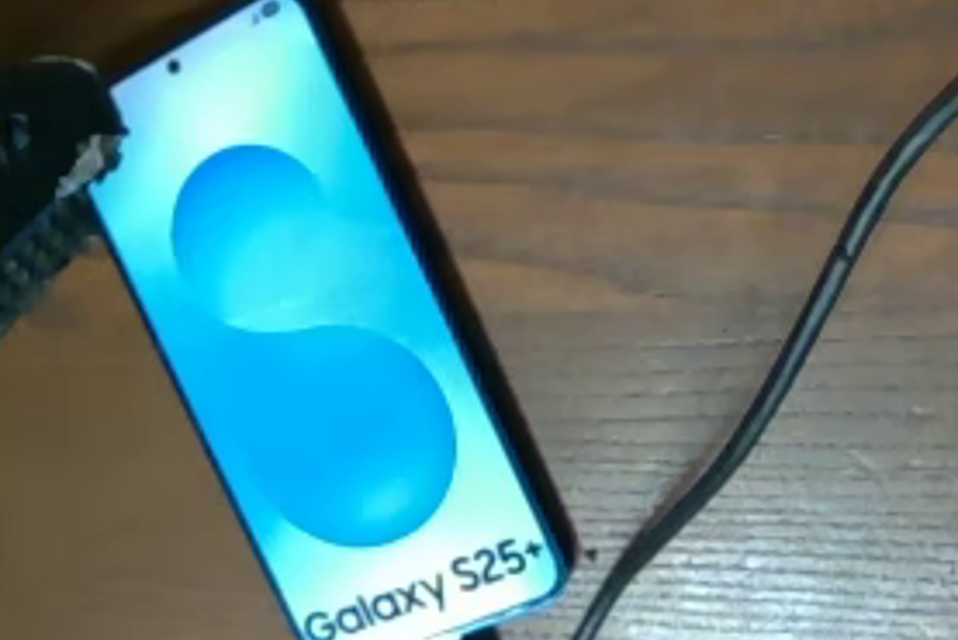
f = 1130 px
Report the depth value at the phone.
10.5 inches
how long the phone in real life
6.3 inches
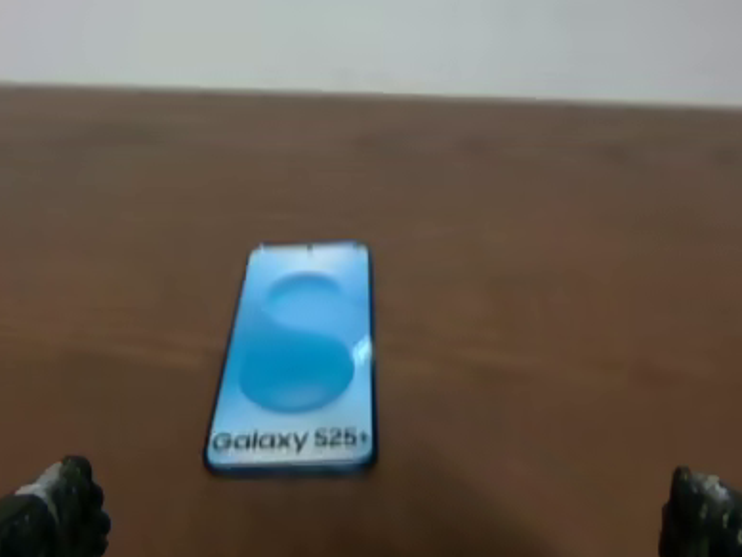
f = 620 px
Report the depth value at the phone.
11.0 inches
